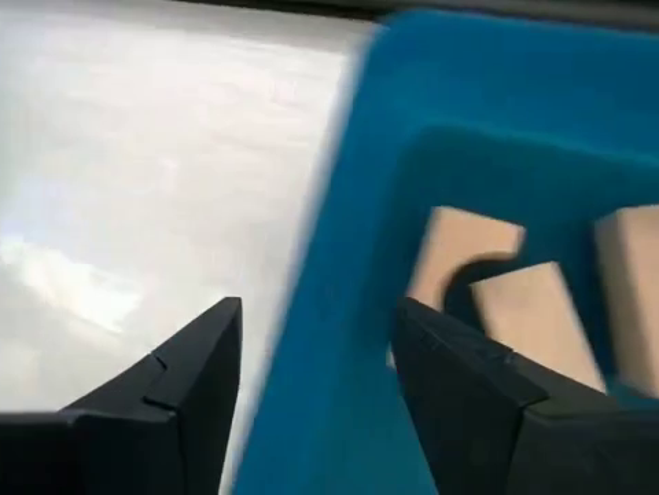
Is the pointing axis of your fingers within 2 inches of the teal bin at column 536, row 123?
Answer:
Nope
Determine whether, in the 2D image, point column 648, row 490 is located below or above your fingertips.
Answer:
In the 2D image, point column 648, row 490 is below the fingertips.
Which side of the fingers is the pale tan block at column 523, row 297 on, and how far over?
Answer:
It comes to 2.9 inches right.
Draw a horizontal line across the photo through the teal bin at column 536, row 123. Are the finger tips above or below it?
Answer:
In the photo, the finger tips are below the teal bin at column 536, row 123.
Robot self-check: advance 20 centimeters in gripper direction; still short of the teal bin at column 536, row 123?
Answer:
Nope
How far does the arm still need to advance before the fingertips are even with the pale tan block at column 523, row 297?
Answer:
The pale tan block at column 523, row 297 is 1.8 inches ahead.
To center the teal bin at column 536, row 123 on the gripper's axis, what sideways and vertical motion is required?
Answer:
It's 3.5 inches right and 1.5 inches up.
